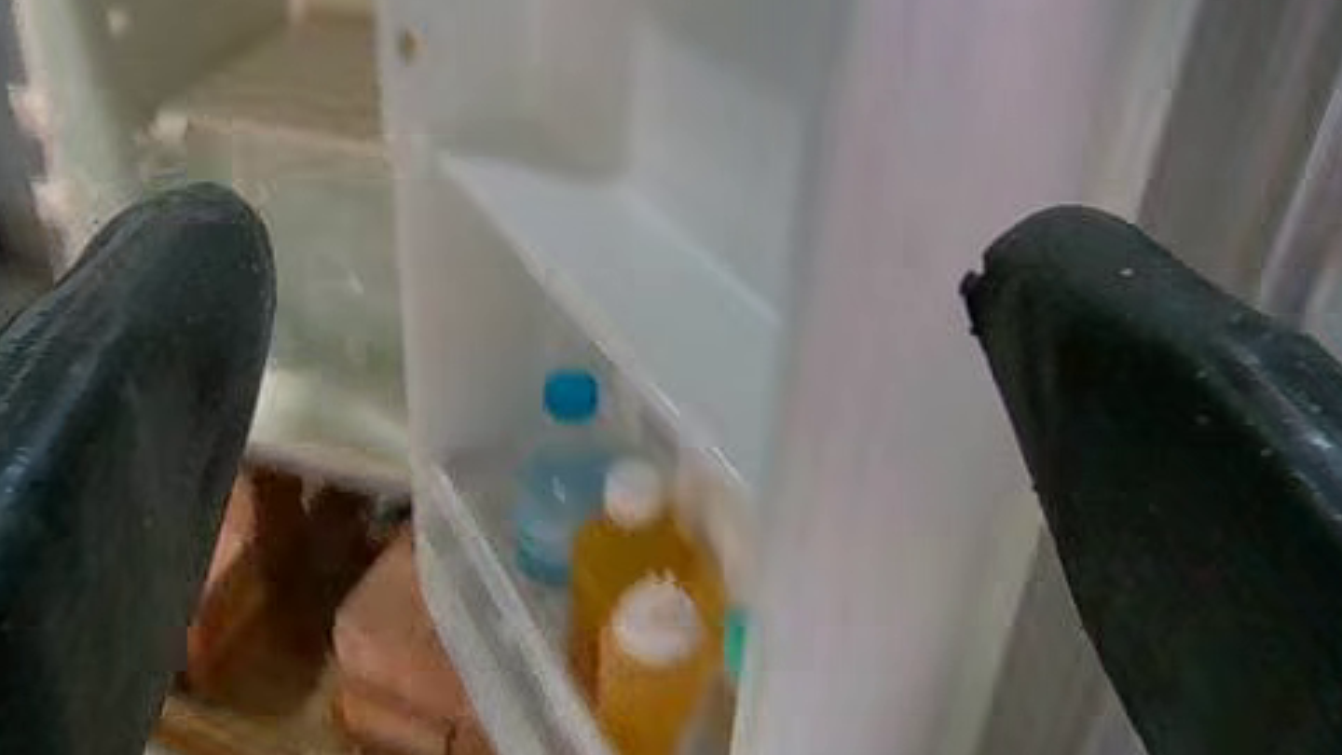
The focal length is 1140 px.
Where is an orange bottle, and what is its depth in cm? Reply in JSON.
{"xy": [636, 538], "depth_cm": 54.0}
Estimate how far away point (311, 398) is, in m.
1.001
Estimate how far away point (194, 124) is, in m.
0.932
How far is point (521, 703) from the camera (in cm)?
59.9
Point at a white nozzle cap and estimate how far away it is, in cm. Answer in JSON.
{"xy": [661, 630], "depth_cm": 50.7}
